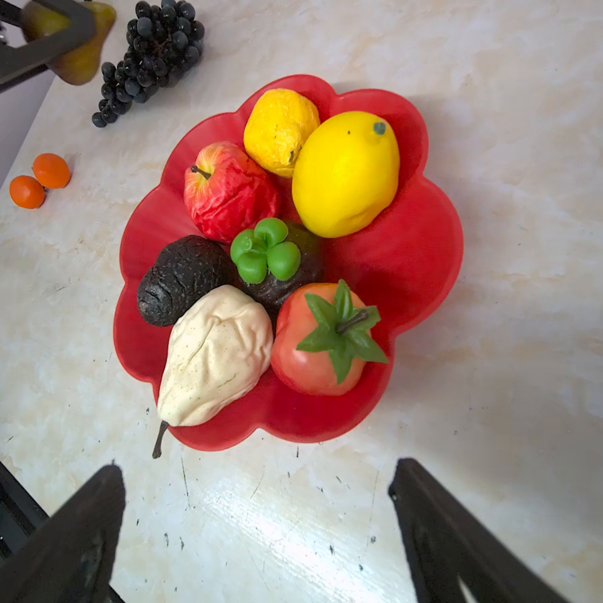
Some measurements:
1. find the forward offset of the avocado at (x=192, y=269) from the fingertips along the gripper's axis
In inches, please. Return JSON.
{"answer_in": 6.2}
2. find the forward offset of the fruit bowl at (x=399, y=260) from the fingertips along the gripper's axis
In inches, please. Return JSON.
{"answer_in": 5.3}
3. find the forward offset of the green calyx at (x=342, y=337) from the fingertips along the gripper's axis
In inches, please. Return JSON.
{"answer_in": 3.2}
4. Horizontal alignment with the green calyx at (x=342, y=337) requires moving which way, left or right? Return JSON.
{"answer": "right"}
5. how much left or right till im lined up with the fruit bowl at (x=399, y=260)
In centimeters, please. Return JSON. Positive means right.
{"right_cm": 8.7}
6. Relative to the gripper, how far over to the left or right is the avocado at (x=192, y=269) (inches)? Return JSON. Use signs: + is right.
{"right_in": -1.9}
